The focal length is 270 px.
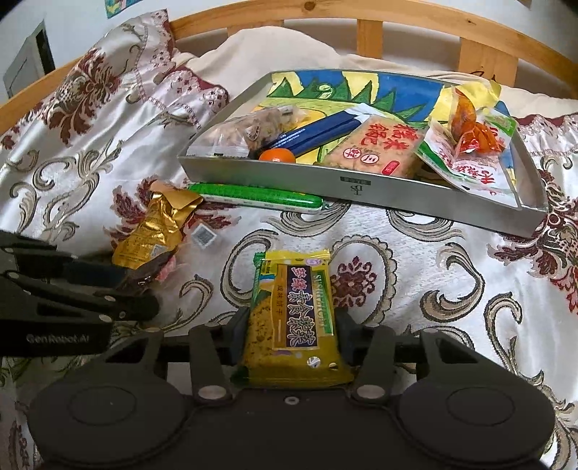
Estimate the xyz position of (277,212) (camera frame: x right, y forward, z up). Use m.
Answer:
(-0.014, 0.238, 0.033)

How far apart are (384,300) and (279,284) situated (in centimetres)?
6.7

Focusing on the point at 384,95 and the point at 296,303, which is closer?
the point at 296,303

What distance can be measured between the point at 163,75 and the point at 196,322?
0.420 metres

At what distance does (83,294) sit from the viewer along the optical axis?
11.0 centimetres

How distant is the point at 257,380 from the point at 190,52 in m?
0.658

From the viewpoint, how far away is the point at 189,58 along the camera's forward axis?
39.1 centimetres

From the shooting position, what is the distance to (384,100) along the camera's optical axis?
31.7 cm

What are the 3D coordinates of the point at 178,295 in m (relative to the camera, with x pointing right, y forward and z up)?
(-0.084, 0.186, -0.034)

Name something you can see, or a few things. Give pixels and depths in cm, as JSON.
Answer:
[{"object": "green stick pack", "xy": [253, 193], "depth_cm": 24.1}, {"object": "small orange", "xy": [277, 155], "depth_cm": 22.5}, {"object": "yellow cracker pack", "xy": [292, 318], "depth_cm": 13.3}, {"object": "metal tray", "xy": [361, 188], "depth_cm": 20.2}]

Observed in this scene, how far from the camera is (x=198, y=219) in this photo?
9.42 inches

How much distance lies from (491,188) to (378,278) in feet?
0.392

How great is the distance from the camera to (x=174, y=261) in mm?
203

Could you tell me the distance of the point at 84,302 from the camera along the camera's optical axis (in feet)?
0.343

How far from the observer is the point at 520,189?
18.1cm

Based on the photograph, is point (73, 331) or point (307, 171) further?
point (307, 171)

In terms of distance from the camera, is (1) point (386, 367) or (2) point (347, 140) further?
(2) point (347, 140)

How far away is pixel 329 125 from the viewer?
27.9cm
